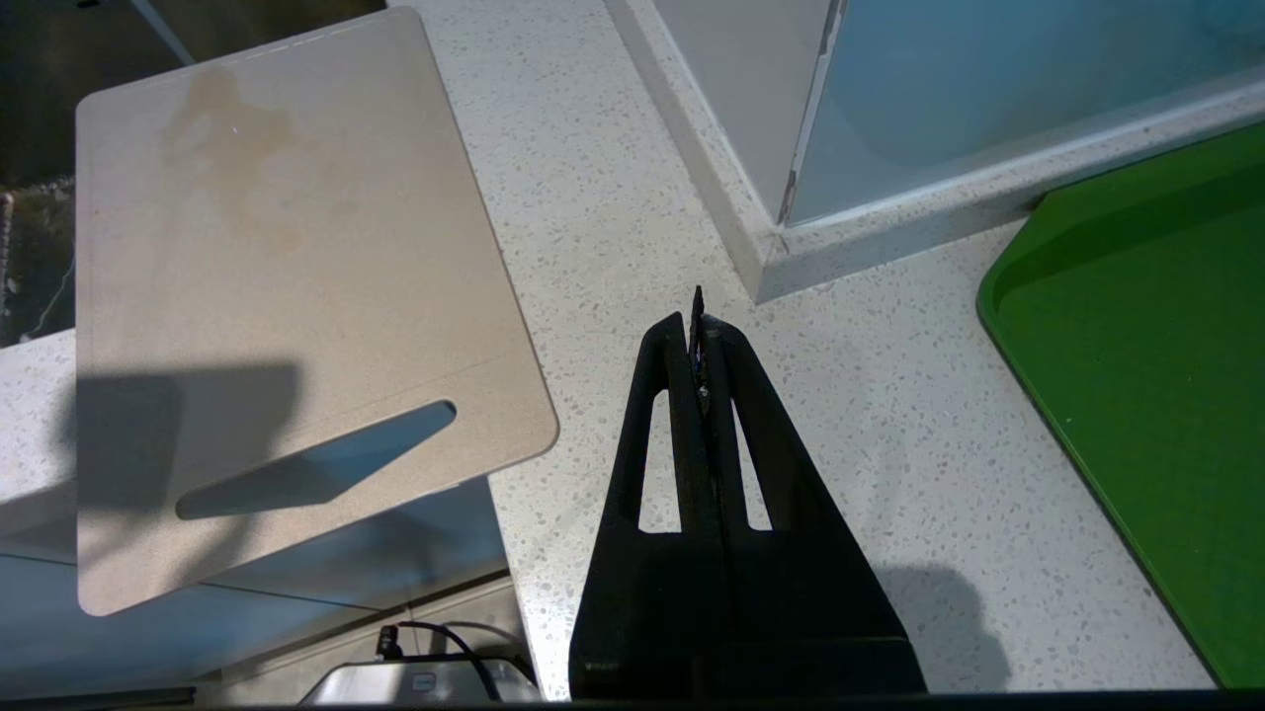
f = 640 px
The physical width of the cutting board at <313, 383> comes out to 24.7 centimeters.
From where the picture was taken, the cutting board at <313, 383> is about 34.9 centimeters away.
